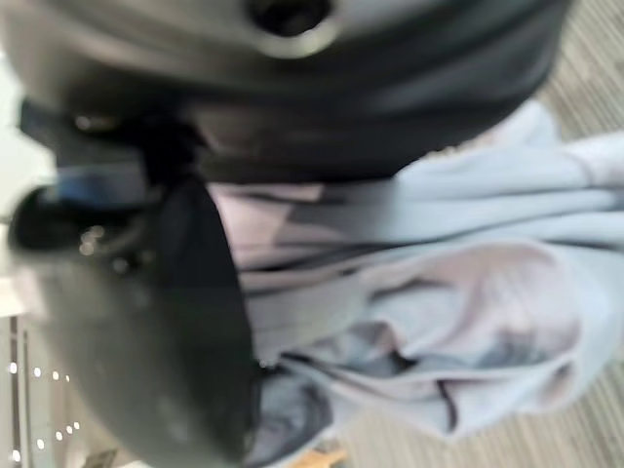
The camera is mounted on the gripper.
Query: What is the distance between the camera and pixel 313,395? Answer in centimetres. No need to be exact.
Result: Approx. 13 cm
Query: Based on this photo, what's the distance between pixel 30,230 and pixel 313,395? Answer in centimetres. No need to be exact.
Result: Approx. 11 cm
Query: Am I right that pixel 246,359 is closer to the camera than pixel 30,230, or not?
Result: No
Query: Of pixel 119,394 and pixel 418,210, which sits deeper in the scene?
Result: Pixel 418,210
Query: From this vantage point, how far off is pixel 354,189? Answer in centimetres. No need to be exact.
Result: Approx. 12 cm
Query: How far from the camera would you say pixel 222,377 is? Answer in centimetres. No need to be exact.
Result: Approx. 8 cm
